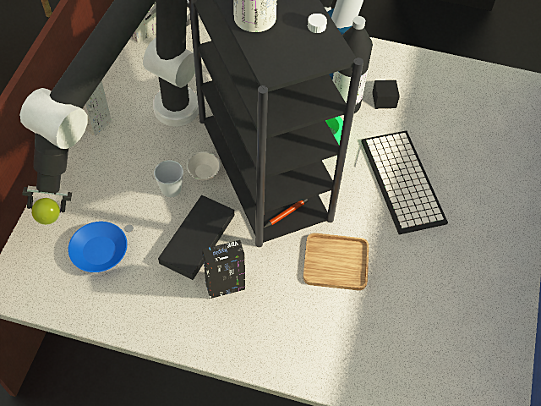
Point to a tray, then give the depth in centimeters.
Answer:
(336, 261), 178.4 centimeters

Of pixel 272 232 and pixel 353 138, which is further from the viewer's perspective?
pixel 353 138

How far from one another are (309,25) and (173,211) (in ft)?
2.163

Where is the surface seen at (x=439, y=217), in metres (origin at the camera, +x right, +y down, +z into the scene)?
(0.424, 0.037, 1.843)

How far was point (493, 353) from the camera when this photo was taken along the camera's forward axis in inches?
65.75

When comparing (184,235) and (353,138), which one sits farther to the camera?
(353,138)

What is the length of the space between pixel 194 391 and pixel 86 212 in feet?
2.558

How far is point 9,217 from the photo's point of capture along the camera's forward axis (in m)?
1.972

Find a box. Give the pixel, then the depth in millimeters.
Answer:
(196, 237), 1780 millimeters

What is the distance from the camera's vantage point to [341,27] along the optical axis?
194.2 cm

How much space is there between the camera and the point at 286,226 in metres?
1.825

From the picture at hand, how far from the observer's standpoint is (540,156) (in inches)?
77.83

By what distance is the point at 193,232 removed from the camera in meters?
1.788

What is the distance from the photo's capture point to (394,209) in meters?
1.855

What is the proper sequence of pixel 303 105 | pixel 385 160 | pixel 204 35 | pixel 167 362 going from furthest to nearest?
pixel 204 35 → pixel 385 160 → pixel 167 362 → pixel 303 105

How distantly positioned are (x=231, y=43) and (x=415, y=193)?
0.633m

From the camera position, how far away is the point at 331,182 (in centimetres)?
173.1

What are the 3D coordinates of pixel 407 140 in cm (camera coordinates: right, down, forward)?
(37.0, -16.7, 197.2)

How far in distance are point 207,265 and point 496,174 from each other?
0.843m
